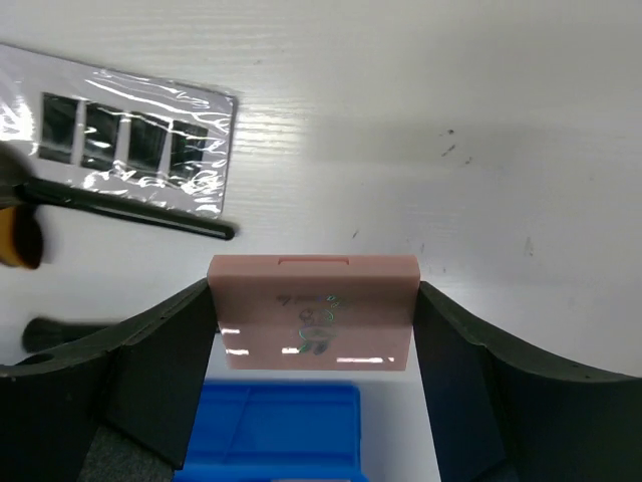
What's the depth of the spot at (x=430, y=274) in this frame?
1) 27.5 cm 2) 14.6 cm
1
Say the depth of the spot at (x=174, y=25).
1) 23.3 cm 2) 41.4 cm
1
Tell me if the spot at (x=588, y=32) is nearer to the camera than 17 cm.
1) Yes 2) No
2
What is the Euclidean distance between the spot at (x=434, y=161) and the spot at (x=64, y=78)?
1) 23.9 cm 2) 12.1 cm
1
